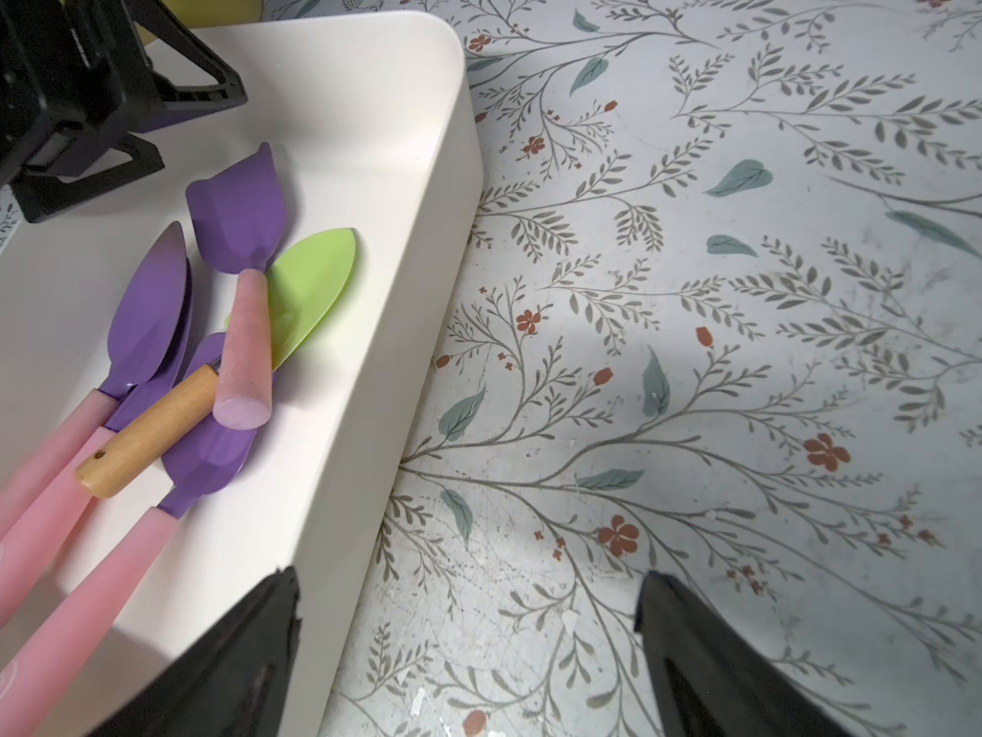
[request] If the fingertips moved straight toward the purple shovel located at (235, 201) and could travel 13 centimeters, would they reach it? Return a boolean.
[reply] false
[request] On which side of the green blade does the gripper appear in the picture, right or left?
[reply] right
